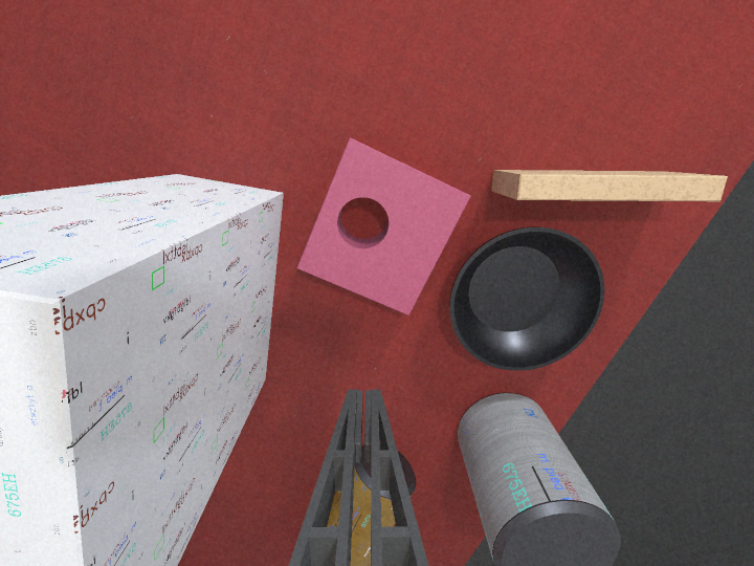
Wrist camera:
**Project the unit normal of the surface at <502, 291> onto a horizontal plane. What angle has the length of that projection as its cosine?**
approx. 90 degrees

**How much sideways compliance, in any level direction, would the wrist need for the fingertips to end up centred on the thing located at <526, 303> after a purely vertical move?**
approx. 10.6 cm

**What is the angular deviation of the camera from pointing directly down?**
approx. 19 degrees

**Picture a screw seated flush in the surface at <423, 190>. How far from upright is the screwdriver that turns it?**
approx. 0 degrees

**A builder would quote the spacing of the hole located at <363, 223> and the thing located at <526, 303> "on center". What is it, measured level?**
approx. 12.0 cm

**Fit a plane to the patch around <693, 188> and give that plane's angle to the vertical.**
approx. 90 degrees

